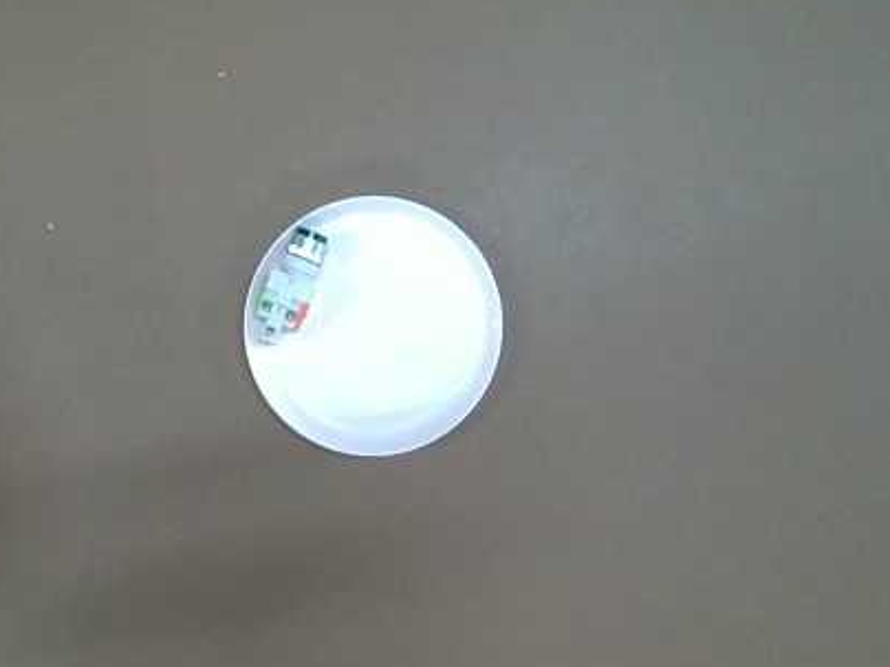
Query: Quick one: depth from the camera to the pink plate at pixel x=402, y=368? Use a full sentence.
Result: In camera coordinates, the pink plate at pixel x=402, y=368 has a depth of 62.3 cm.
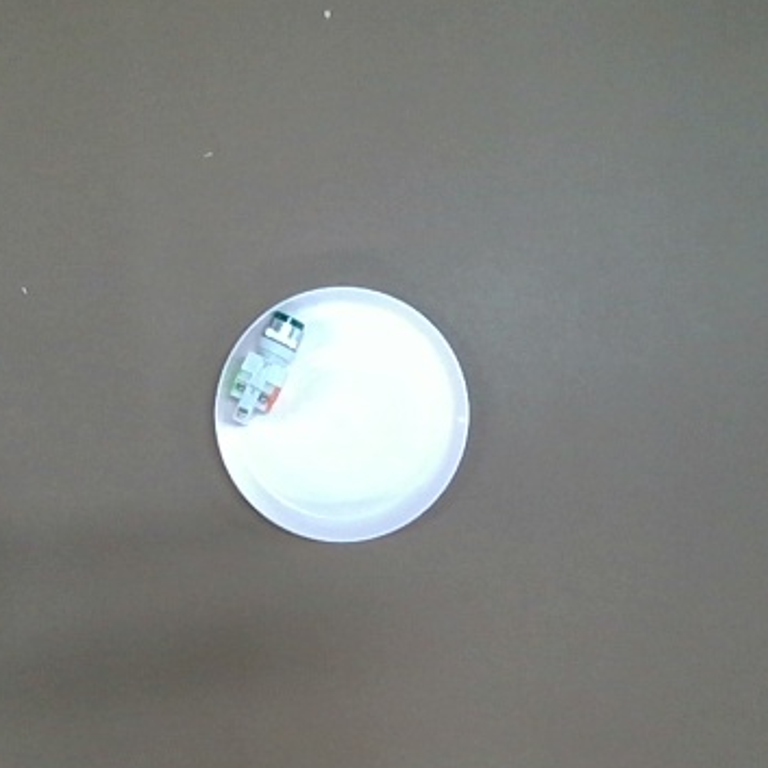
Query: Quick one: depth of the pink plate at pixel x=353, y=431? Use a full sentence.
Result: In camera coordinates, the pink plate at pixel x=353, y=431 has a depth of 62.6 cm.
